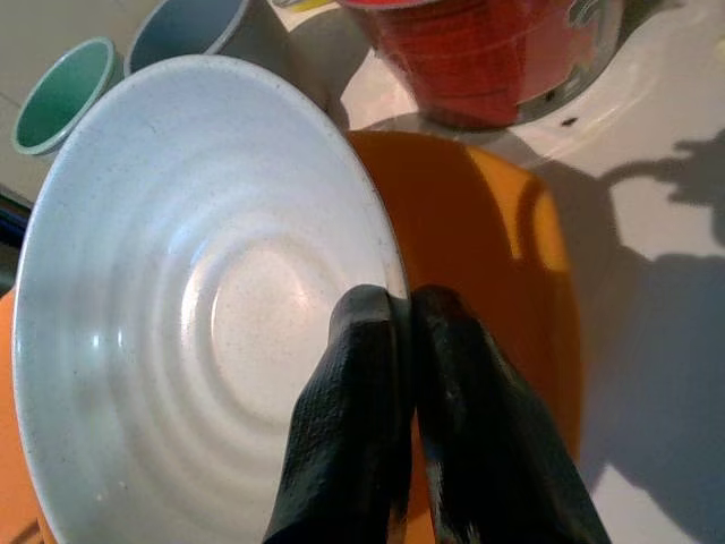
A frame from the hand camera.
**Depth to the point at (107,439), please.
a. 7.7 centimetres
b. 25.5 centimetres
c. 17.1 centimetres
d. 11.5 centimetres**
c

